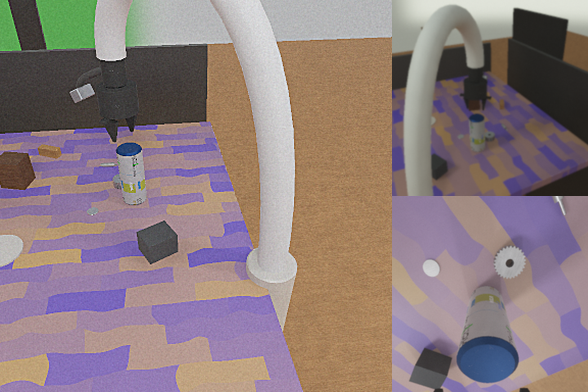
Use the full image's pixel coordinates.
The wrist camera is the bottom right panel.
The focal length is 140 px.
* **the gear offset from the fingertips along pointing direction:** 13.7 cm
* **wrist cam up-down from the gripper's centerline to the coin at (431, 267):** Up 5.4 cm
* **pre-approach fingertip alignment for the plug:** Right 8.8 cm, then up 13.3 cm
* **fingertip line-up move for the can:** Right 0.5 cm, then up 2.1 cm
